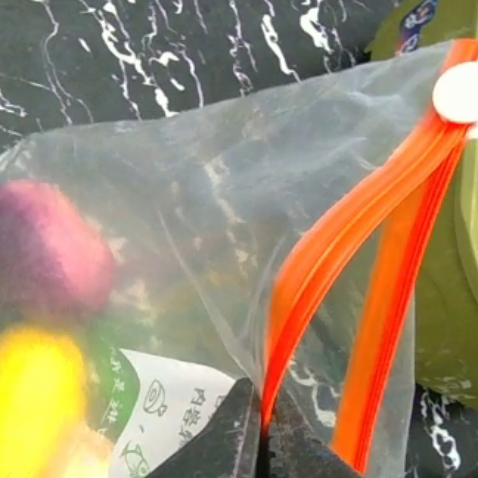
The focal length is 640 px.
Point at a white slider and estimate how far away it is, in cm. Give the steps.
Pixel: (466, 95)
Opposite edges: (469, 62), (469, 139)
Size in pixels = 139 - 62 = 77 px
Actual size ~ 1.6 cm
Depth = focal length * actual size / size in pixels = 640 * 1.6 / 77 = 13.3 cm
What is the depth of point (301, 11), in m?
0.551
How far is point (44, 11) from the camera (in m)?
0.412
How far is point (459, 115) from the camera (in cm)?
13.7
